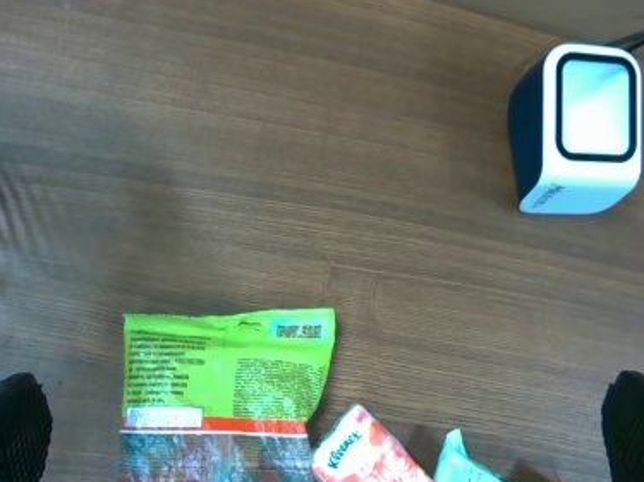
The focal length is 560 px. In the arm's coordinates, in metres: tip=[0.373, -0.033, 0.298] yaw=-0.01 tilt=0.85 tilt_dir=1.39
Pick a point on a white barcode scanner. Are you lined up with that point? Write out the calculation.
White barcode scanner: pixel (574, 108)
Where the gripper would land, going straight down: (243, 418)
Error right in the picture: about 0.238 m
Error up in the picture: about 0.226 m
Picture right, in the arm's axes = (cos(yaw), sin(yaw)) = (cos(-0.01), sin(-0.01)) = (1.000, -0.010)
Picture up, in the arm's axes = (-sin(yaw), cos(yaw)) = (0.010, 1.000)
Move = error right * picture right + error up * picture up = 0.238 * (1.000, -0.010) + 0.226 * (0.010, 1.000) = (0.240, 0.224) m
New position = tip + move = (0.373, -0.033) + (0.240, 0.224) = (0.613, 0.191) m
Distance to move = sqrt(0.240^2 + 0.224^2) = 0.328 m
Lined up (within 0.02 m)? 0.328 >= 0.02, so no
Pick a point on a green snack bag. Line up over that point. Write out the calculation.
Green snack bag: pixel (227, 374)
Where the gripper would land, going straight down: (243, 418)
Error right in the picture: about -0.011 m
Error up in the picture: about 0.027 m
Picture right, in the arm's axes = (cos(yaw), sin(yaw)) = (cos(-0.01), sin(-0.01)) = (1.000, -0.010)
Picture up, in the arm's axes = (-sin(yaw), cos(yaw)) = (0.010, 1.000)
Move = error right * picture right + error up * picture up = -0.011 * (1.000, -0.010) + 0.027 * (0.010, 1.000) = (-0.011, 0.027) m
New position = tip + move = (0.373, -0.033) + (-0.011, 0.027) = (0.362, -0.006) m
Distance to move = sqrt((-0.011)^2 + 0.027^2) = 0.029 m
Lined up before moving (within 0.02 m)? 0.029 >= 0.02, so no
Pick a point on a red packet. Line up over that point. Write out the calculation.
Red packet: pixel (368, 470)
Where the gripper would land, going straight down: (243, 418)
Error right in the picture: about 0.081 m
Error up in the picture: about -0.031 m
Picture right, in the arm's axes = (cos(yaw), sin(yaw)) = (cos(-0.01), sin(-0.01)) = (1.000, -0.010)
Picture up, in the arm's axes = (-sin(yaw), cos(yaw)) = (0.010, 1.000)
Move = error right * picture right + error up * picture up = 0.081 * (1.000, -0.010) + (-0.031) * (0.010, 1.000) = (0.081, -0.032) m
New position = tip + move = (0.373, -0.033) + (0.081, -0.032) = (0.454, -0.065) m
Distance to move = sqrt(0.081^2 + (-0.032)^2) = 0.087 m
Lined up before moving (within 0.02 m)? 0.087 >= 0.02, so no
